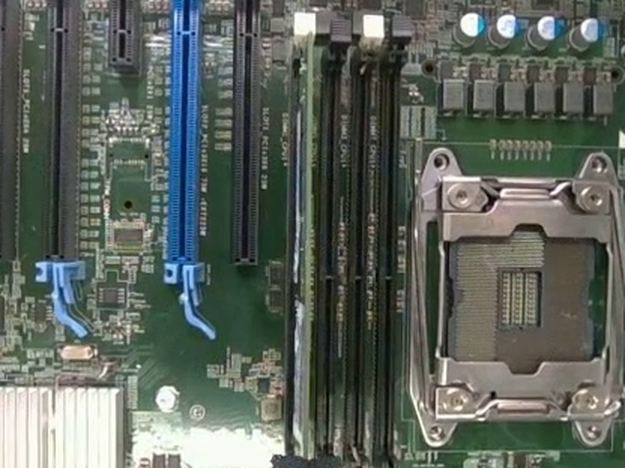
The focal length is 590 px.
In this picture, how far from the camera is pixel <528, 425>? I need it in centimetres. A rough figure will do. 21 cm
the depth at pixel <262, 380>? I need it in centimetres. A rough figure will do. 20 cm
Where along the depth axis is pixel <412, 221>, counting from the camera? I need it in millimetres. 207 mm
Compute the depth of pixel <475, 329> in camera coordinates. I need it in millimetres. 207 mm
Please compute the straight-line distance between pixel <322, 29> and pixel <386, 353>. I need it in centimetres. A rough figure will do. 11 cm
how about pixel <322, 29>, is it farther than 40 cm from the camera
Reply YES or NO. NO
